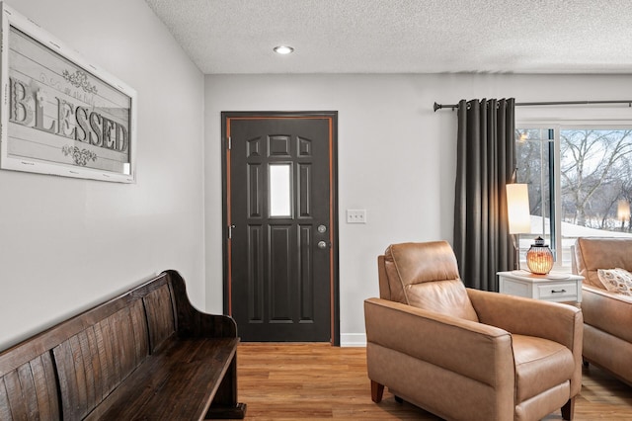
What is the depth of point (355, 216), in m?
3.697
